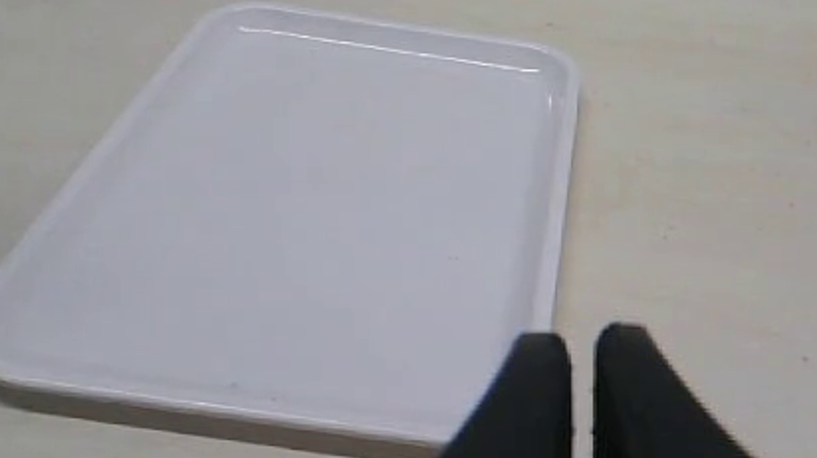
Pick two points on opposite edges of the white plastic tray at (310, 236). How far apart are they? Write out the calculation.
True span ≈ 19.8 cm
Edges: (67, 185), (557, 257)
Span in the image = √((557 − 67)² + (257 − 185)²) = 495 px
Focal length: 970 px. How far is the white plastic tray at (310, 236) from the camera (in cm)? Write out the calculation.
Distance from the camera = focal length × true span / span in the image = 970 × 19.8 / 495 = 38.8 cm
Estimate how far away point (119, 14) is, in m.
0.524
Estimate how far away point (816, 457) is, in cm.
33.9
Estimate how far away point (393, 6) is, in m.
0.565
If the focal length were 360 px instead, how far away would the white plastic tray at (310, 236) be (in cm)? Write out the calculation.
Distance from the camera = focal length × true span / span in the image = 360 × 19.8 / 495 = 14.4 cm
